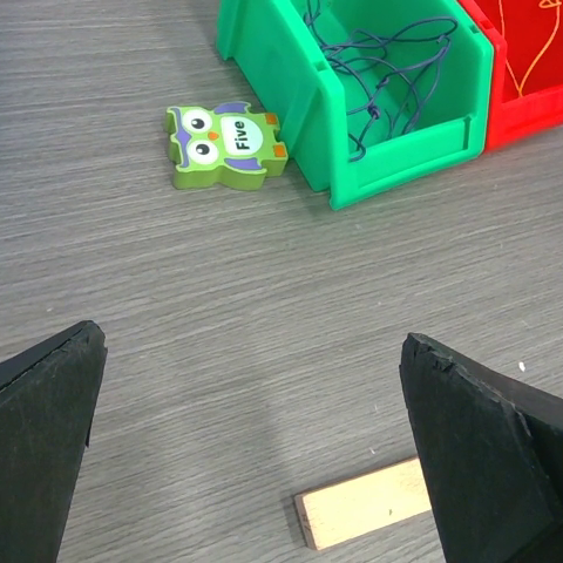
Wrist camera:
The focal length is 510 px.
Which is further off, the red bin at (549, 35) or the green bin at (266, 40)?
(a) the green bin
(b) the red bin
(b) the red bin

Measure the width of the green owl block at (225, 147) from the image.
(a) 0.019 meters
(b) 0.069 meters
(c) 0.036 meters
(b) 0.069 meters

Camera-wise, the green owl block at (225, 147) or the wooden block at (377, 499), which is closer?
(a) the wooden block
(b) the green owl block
(a) the wooden block

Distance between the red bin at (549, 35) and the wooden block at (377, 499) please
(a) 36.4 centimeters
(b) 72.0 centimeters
(a) 36.4 centimeters

